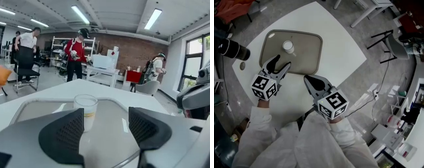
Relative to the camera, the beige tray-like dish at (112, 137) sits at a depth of 18 centimeters.
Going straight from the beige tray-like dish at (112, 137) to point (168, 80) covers 407 centimeters.
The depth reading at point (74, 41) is 129 centimeters.
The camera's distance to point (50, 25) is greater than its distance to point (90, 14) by 129 centimeters.
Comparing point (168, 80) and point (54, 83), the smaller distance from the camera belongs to point (54, 83).
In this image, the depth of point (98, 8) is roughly 194 centimeters.
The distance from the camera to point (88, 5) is 171 centimeters.
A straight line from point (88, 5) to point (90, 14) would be 43 centimeters long.
